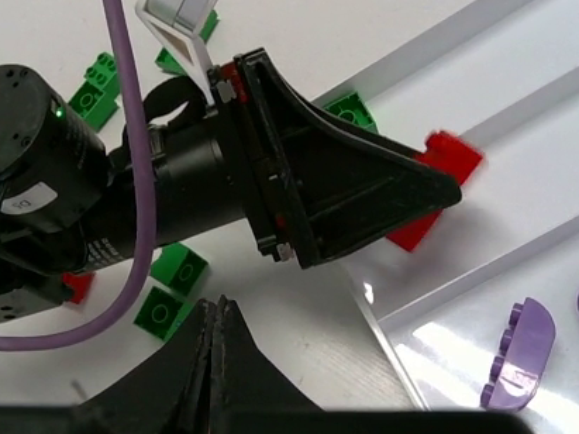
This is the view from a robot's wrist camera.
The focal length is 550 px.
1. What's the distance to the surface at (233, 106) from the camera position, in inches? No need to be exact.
10 inches
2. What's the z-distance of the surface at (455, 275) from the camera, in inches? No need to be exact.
14 inches
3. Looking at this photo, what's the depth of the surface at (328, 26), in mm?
466 millimeters
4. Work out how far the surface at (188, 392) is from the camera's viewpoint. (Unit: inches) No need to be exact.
3 inches
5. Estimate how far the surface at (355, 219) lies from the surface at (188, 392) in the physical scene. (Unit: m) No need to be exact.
0.19 meters
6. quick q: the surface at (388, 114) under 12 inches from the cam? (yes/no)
no
